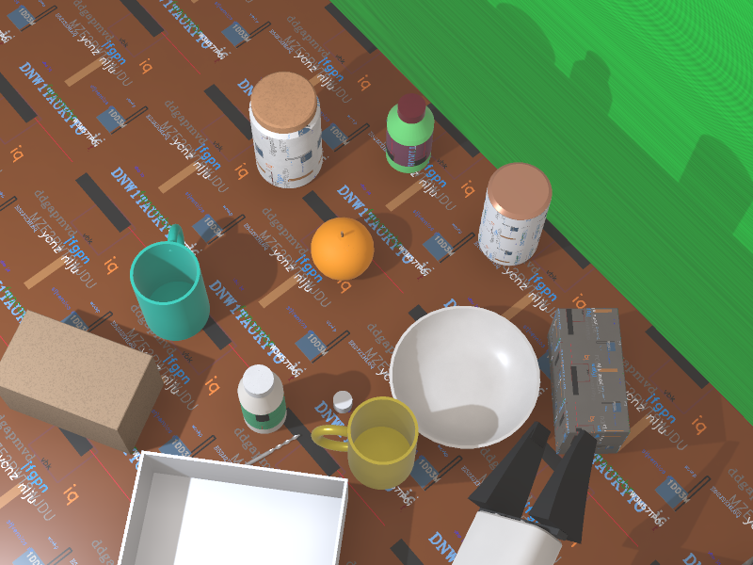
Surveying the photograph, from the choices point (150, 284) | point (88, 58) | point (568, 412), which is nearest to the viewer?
point (568, 412)

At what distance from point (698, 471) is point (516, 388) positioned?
20.4 centimetres

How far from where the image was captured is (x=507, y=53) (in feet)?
6.137

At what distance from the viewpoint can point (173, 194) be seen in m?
1.487

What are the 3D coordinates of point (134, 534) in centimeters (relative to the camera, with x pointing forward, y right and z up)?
(129.8, -23.6, -24.5)

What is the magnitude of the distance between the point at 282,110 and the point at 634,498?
1.756ft

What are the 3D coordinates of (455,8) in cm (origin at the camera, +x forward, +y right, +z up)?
(191.4, 11.3, 39.3)

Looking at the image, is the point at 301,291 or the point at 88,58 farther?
the point at 88,58

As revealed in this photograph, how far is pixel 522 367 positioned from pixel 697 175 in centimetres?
43.3

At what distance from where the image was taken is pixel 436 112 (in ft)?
5.031

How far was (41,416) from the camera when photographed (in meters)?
1.362

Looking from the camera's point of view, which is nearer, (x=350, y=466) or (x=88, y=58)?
(x=350, y=466)

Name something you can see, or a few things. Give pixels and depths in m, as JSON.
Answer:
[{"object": "bowl", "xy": [465, 376], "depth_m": 1.403}, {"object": "mug", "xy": [377, 441], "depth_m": 1.374}]

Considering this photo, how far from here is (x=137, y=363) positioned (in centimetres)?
131.6

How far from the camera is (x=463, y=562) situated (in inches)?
46.51

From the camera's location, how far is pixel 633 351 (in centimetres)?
142.1

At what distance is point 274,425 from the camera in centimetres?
136.2

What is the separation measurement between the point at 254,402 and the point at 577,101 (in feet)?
2.376
